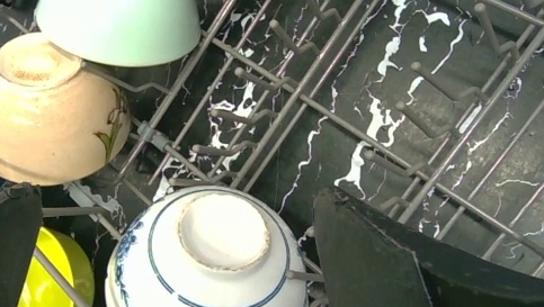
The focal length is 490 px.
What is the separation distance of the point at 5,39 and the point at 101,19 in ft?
0.85

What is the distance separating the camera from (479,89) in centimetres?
31.2

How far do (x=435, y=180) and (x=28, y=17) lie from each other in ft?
1.39

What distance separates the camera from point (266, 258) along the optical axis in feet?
0.82

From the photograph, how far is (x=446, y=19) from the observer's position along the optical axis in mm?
353

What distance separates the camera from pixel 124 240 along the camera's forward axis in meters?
0.26

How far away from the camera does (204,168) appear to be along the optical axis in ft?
1.32

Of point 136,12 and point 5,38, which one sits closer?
point 136,12

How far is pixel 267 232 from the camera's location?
0.26 m

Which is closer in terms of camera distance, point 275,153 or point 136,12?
point 136,12

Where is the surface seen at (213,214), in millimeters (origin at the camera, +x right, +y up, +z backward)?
(-31, -31, -254)

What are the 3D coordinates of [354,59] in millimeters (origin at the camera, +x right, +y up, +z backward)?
(59, 70, -371)

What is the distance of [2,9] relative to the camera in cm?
48.9

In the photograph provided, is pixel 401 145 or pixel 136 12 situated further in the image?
pixel 401 145

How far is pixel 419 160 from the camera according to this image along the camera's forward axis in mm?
352

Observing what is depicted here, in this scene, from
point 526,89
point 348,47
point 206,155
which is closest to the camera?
point 526,89

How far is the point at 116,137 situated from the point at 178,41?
0.08 m

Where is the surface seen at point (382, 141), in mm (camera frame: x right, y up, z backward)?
(76, 9, -361)

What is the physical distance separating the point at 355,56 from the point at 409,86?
44 mm

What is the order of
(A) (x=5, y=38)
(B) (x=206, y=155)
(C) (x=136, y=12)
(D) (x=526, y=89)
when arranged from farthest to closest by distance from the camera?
(A) (x=5, y=38) > (B) (x=206, y=155) > (D) (x=526, y=89) > (C) (x=136, y=12)

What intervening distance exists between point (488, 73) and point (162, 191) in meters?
0.26

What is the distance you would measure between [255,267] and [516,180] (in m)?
0.19

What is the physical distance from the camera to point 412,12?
1.182ft
